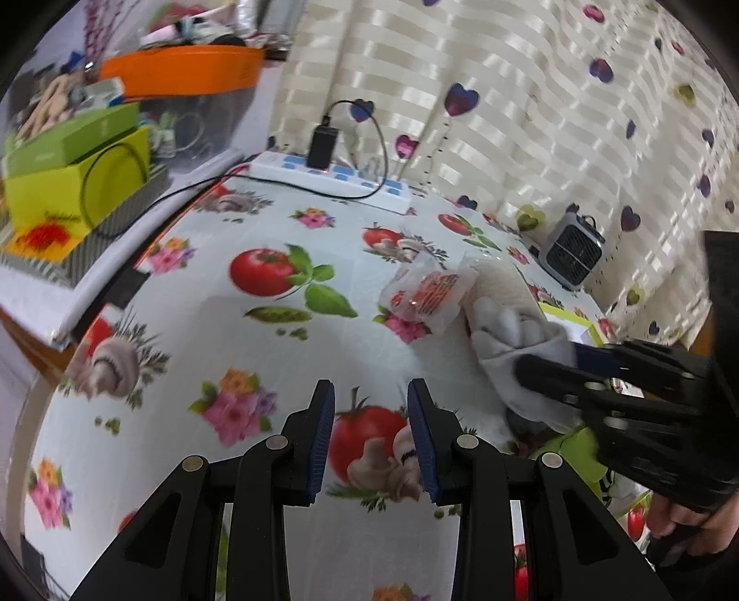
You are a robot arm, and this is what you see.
For this image, is the camera closer to the spot at column 580, row 229 or not, when compared with the spot at column 180, row 409? nope
Can you measure the spot at column 357, row 555 to the spot at column 525, row 301? It comes to 250 millimetres.
What depth does the camera see the spot at column 525, row 301 at? Approximately 241 millimetres.
The spot at column 507, row 299 — depth? Depth: 245 millimetres.
